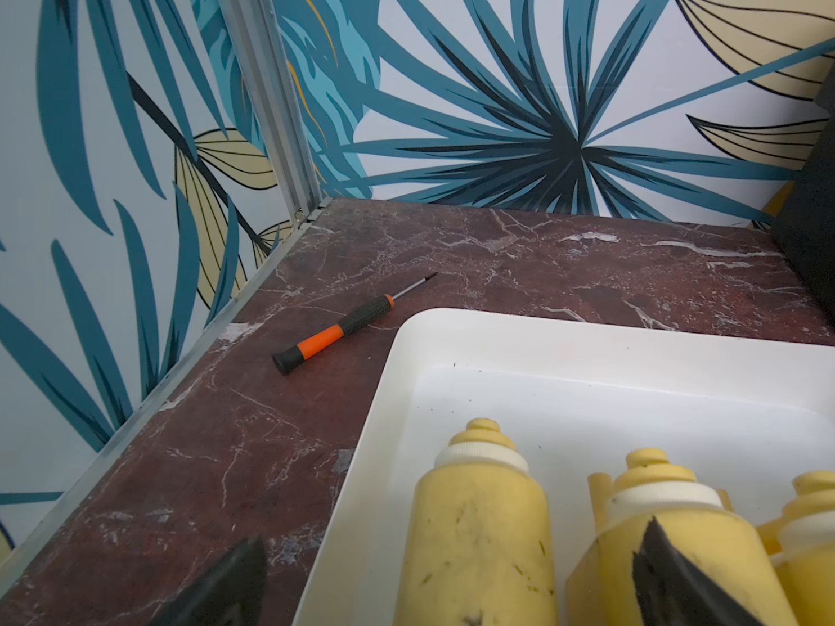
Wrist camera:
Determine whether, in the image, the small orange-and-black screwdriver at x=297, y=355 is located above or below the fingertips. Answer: above
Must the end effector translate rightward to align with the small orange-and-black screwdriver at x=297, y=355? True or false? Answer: false
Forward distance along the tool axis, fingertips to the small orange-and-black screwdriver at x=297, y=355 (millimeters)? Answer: 163mm
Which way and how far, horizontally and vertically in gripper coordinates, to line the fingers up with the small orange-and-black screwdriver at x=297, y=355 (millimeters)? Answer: left 103mm, down 39mm
